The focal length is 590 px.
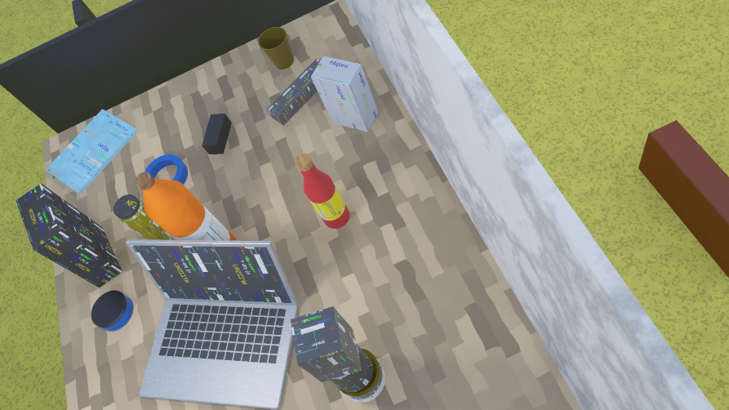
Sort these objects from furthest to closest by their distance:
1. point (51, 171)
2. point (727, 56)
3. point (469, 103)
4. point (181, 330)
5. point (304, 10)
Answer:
point (727, 56)
point (304, 10)
point (51, 171)
point (181, 330)
point (469, 103)

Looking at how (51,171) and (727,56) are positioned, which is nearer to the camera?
(51,171)

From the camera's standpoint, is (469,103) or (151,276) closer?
(469,103)

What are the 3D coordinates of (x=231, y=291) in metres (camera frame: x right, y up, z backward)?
(-0.274, -0.179, -1.214)

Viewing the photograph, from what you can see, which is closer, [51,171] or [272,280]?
[272,280]

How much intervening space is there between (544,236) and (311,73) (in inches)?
36.06

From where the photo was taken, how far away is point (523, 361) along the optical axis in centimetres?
105.9

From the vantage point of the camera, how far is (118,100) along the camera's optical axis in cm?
177.9

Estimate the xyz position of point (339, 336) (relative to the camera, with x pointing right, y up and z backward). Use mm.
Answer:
(-36, -190, -850)

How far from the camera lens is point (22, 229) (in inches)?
100.30

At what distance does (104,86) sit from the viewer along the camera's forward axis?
1.720 m

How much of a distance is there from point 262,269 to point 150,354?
1.074ft

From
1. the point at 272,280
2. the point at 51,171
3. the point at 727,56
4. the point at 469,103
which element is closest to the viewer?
the point at 469,103

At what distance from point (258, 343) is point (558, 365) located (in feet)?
1.884

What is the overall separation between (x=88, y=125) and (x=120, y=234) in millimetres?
390

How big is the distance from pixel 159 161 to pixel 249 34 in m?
0.523

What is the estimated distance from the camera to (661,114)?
2078mm

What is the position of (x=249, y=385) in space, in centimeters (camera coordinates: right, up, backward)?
(-22.4, -35.1, -114.9)

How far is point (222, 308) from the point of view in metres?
1.243

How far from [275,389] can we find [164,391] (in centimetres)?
23.8

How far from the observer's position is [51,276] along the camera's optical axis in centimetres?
238.7

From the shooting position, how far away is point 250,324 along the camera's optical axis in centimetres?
121.0

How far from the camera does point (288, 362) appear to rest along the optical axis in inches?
45.71
